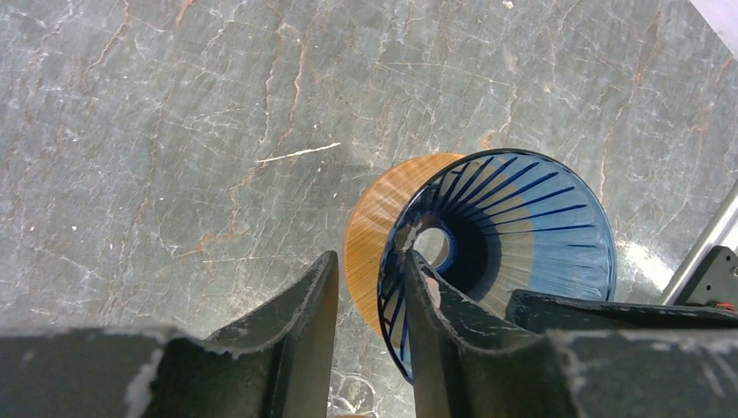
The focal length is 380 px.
What's the z-distance of the spot at pixel 444,273 from the camera? Don't use digits.
Answer: twenty centimetres
Quick one: the spot at pixel 654,381 nearer the lens than the spot at pixel 130,291?
Answer: yes
Give me the range from the camera to the spot at pixel 109,17. Don't use digits.
Answer: twenty-seven centimetres
Distance of the spot at pixel 258,175 from the lens? Don't use digits.
Answer: thirty centimetres
Using depth, how far is the spot at pixel 258,175 from the spot at pixel 130,291? Don't use digits.
Answer: thirteen centimetres
Report the point-to-point distance between the spot at pixel 228,84 and the spot at pixel 101,222. Don't use digits.
Answer: fourteen centimetres
How far into the scene is the spot at pixel 228,84, counting from the camera? Don't use digits.
Answer: twenty-nine centimetres
